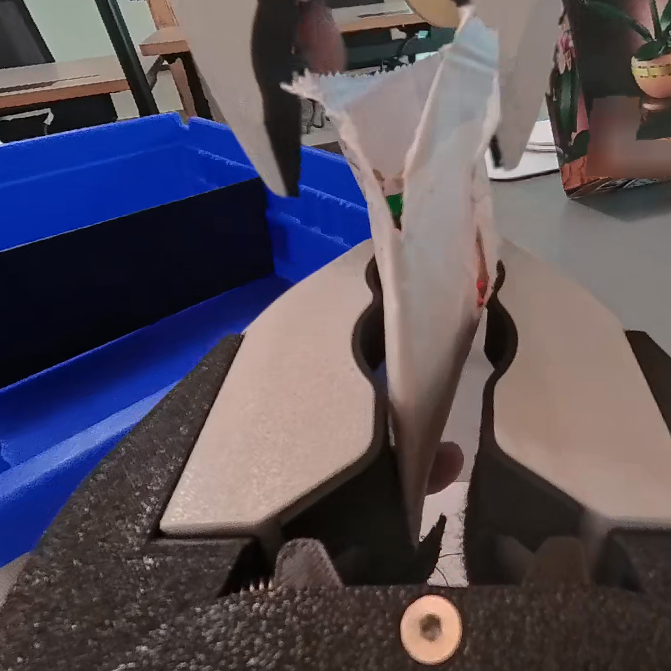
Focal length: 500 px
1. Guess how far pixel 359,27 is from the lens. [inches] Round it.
Around 62 in.
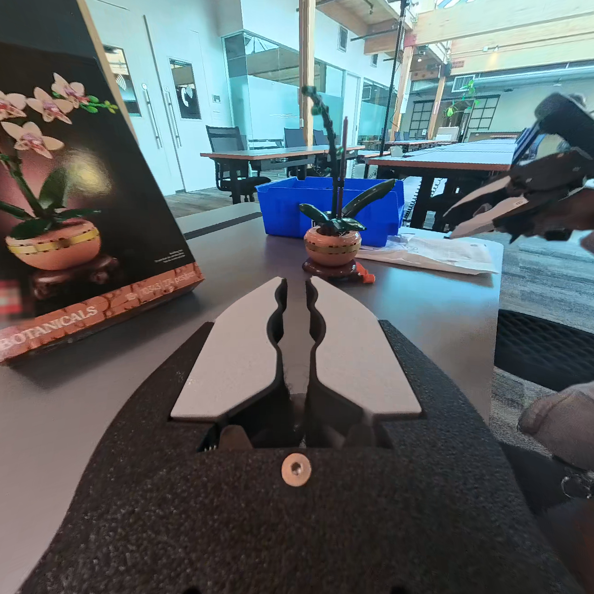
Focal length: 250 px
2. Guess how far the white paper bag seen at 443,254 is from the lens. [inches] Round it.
Around 18 in.
